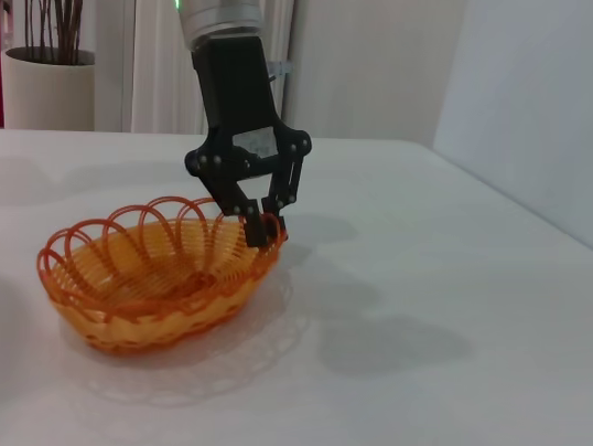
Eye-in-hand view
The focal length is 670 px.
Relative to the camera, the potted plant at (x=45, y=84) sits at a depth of 216.6 centimeters.
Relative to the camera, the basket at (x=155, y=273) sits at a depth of 46.3 centimeters.
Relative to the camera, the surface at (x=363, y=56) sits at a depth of 131.0 centimeters.
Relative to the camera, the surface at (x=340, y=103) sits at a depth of 143.4 centimeters.
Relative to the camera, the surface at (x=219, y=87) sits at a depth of 40.9 centimeters.
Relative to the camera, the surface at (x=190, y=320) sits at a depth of 38.1 centimeters.
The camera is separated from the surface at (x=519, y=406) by 38.3 centimeters.
